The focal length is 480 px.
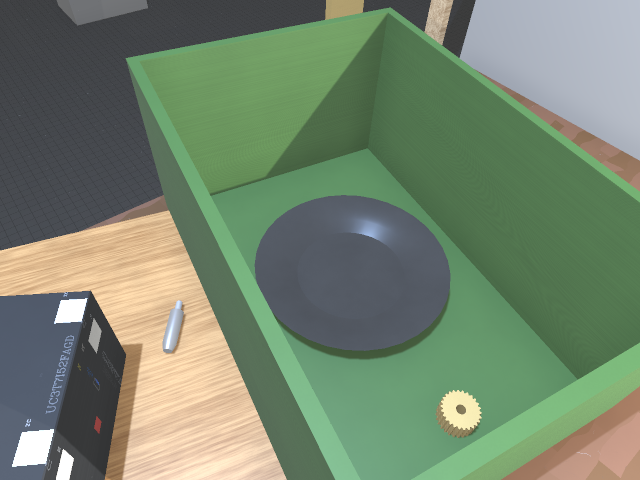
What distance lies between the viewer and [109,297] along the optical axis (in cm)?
43.7

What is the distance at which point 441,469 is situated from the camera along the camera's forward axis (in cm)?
19.2

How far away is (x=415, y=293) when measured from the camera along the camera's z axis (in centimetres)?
44.1

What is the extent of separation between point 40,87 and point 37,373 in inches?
96.58

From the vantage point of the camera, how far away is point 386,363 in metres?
0.403

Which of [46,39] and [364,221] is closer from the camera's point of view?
[364,221]

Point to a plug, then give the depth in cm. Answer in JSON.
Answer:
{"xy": [173, 328], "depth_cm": 40.6}

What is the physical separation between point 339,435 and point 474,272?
0.695 feet

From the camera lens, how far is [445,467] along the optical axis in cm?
19.2

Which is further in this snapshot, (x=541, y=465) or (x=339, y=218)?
(x=339, y=218)

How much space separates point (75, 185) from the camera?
6.081 feet

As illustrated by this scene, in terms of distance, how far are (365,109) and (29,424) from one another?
17.10 inches

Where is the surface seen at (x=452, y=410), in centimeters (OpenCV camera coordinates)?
(10.1, 13.0, 36.1)

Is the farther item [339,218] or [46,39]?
[46,39]

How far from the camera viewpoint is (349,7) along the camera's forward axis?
7.015 ft

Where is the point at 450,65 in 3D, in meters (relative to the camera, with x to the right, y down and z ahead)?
(0.114, -0.152, 0.415)

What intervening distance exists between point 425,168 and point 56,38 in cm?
280.7

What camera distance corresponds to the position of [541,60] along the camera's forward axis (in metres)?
0.651
